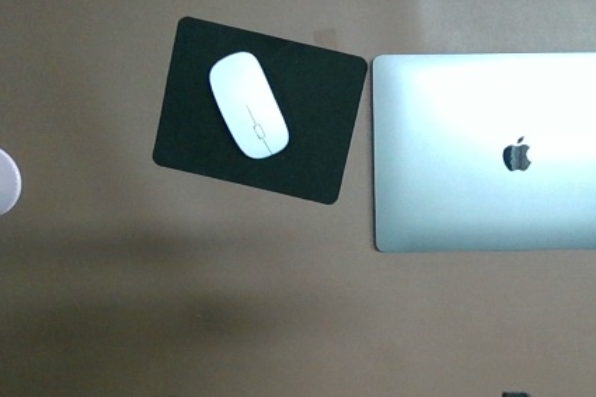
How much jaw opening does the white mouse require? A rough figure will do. The white mouse measures 6 cm across.
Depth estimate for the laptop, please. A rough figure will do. The laptop is at a depth of 58 cm.
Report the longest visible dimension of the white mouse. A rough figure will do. The span of the white mouse along its longest direction is 11 cm.
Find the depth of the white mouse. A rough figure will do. The white mouse appears at a camera distance of 57 cm.
